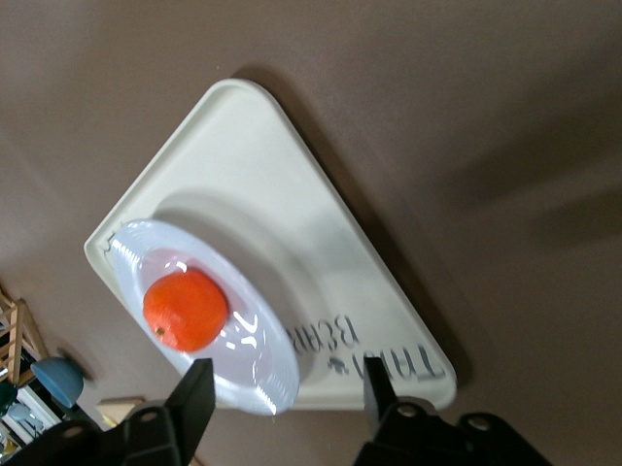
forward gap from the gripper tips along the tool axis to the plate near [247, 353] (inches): 8.0
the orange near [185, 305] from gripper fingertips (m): 0.182
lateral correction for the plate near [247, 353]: left
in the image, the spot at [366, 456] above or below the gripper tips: below
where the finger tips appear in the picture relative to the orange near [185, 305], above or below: below
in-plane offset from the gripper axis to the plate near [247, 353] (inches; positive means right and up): (-2.1, -3.3)
